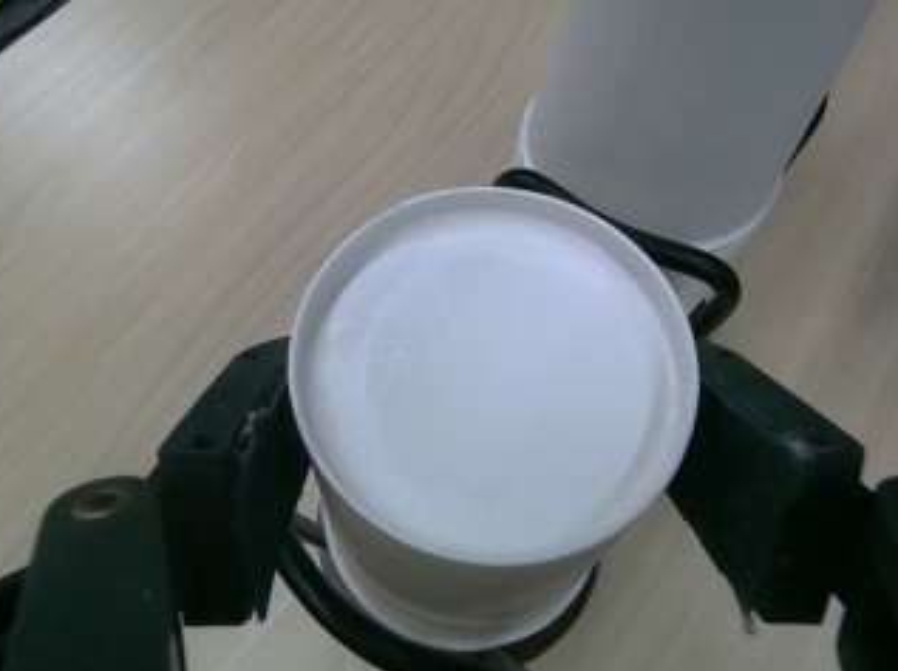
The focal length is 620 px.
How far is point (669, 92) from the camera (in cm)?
12.7
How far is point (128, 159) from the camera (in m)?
0.322
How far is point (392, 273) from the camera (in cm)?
8.7
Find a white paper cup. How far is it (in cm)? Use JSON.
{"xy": [494, 360], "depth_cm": 8.2}
